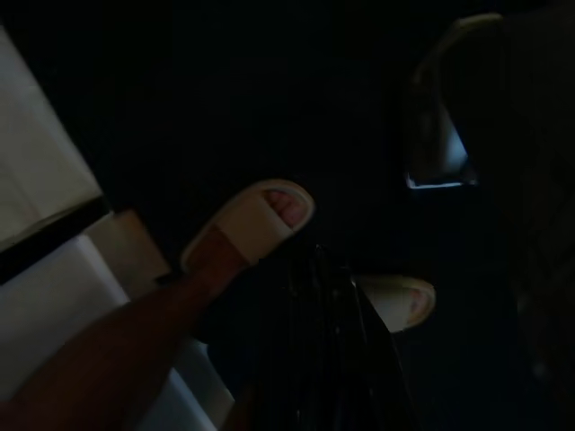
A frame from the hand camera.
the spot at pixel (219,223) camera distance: 58.7cm
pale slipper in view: YES
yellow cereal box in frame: NO
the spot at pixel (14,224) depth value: 51.0cm
